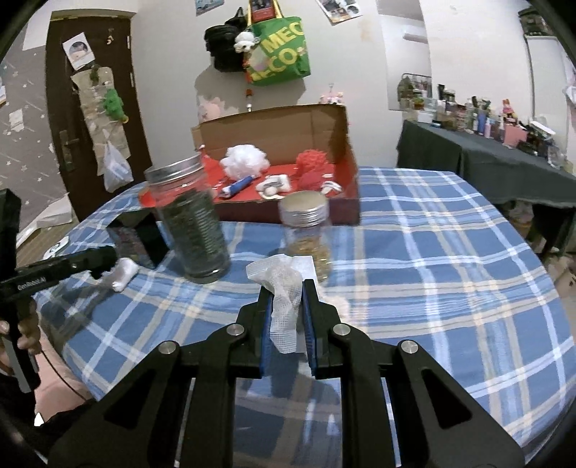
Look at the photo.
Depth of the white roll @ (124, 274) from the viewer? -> It's 22.1 cm away.
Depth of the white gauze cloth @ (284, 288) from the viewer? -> It's 10.5 cm away.
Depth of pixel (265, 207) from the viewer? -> It's 28.1 cm away.
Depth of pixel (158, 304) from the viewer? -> It's 19.9 cm away.
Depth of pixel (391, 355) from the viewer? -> It's 6.5 cm away.
